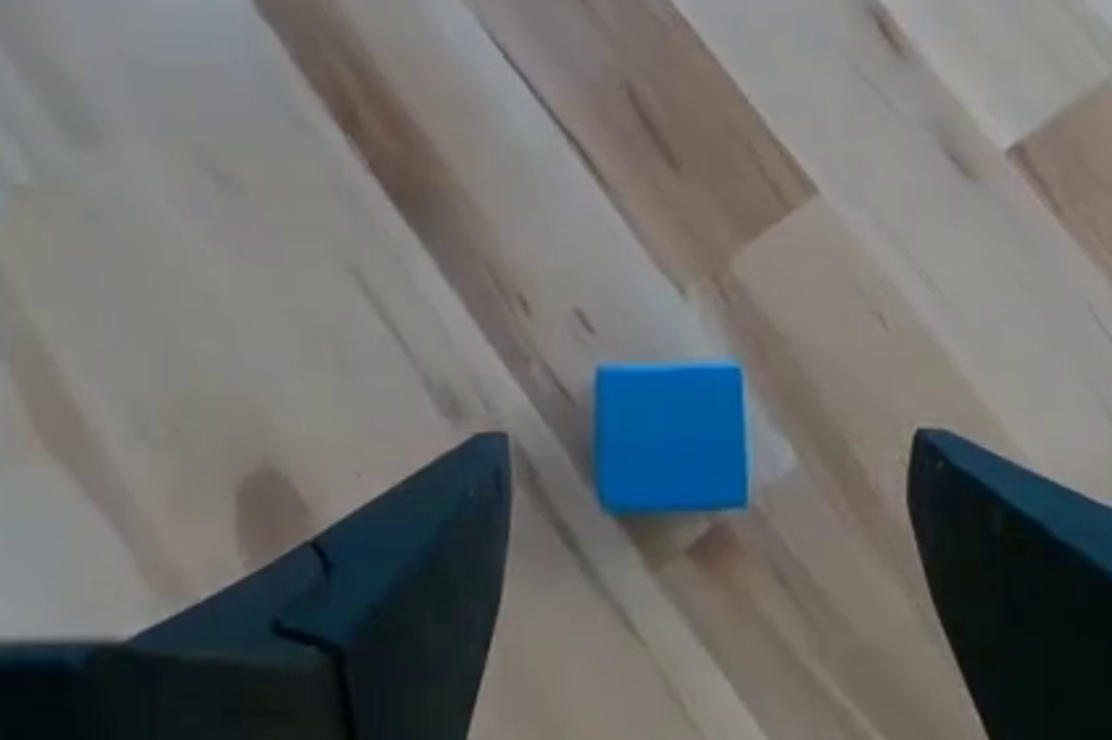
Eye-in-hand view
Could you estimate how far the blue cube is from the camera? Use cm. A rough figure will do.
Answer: ~18 cm.
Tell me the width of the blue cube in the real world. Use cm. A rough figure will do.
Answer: ~3 cm.
